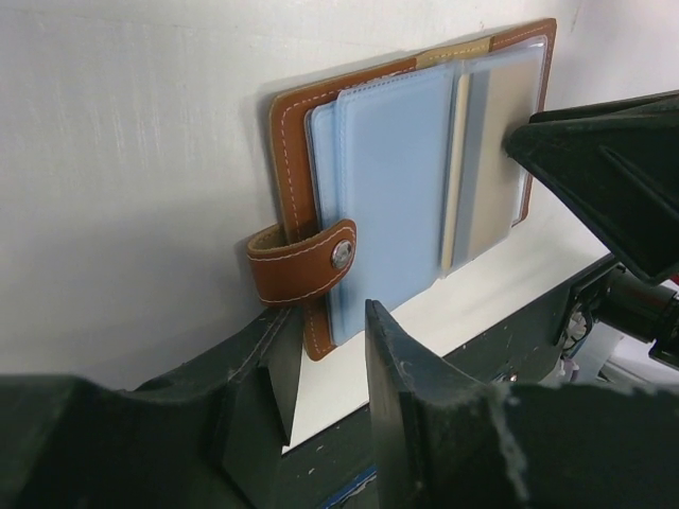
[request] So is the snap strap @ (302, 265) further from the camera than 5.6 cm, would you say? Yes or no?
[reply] Yes
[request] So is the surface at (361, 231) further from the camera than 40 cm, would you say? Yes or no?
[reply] No
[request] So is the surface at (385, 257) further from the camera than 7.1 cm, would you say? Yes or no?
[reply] Yes
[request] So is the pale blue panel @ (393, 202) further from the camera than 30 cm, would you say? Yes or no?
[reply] No
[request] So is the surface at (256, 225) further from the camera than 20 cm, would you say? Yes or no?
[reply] No
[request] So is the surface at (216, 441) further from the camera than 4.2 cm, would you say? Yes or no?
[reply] Yes
